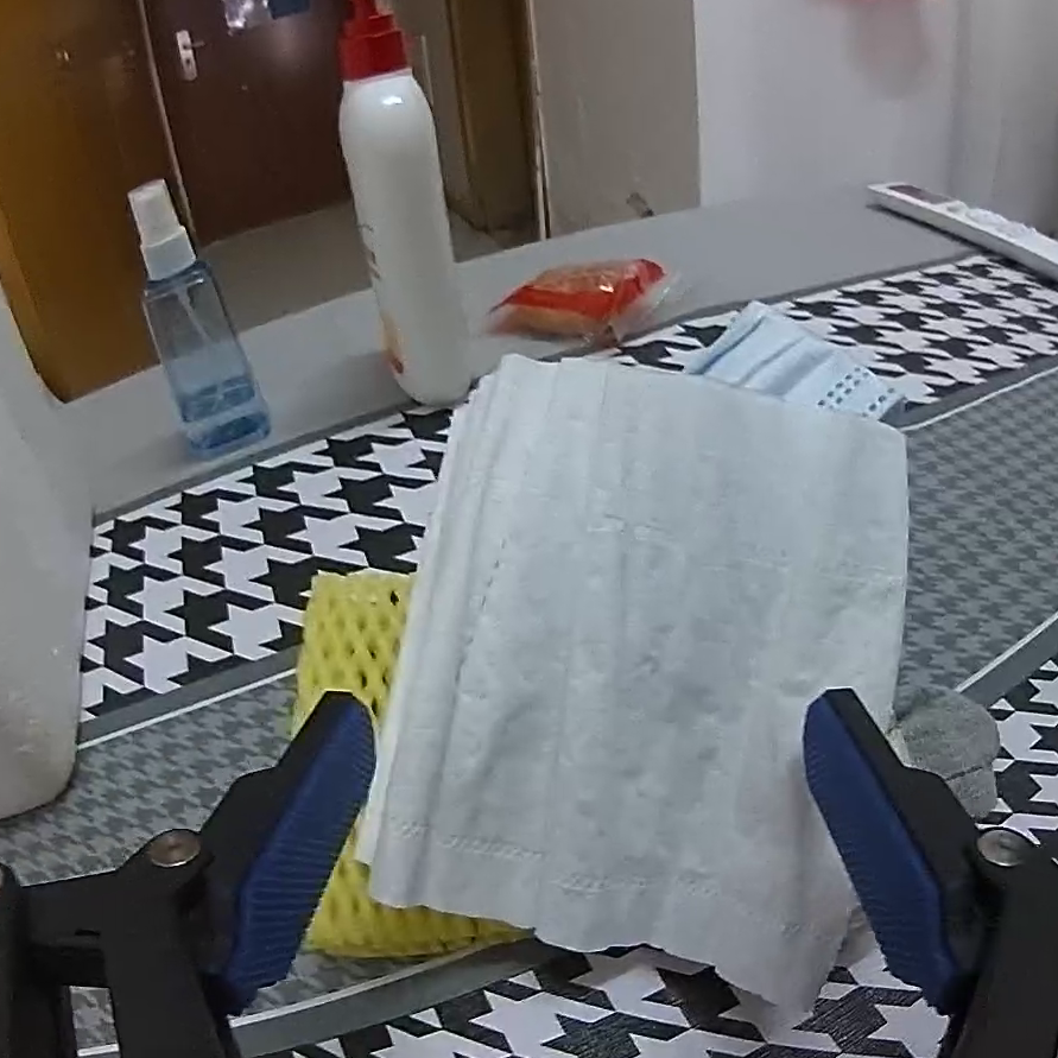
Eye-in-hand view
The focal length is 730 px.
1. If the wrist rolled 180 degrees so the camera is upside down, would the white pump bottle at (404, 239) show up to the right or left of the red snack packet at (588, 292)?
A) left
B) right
B)
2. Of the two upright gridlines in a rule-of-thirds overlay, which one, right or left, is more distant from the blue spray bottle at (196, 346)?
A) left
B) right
B)
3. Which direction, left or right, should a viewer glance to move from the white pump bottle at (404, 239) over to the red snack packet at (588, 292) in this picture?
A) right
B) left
A)
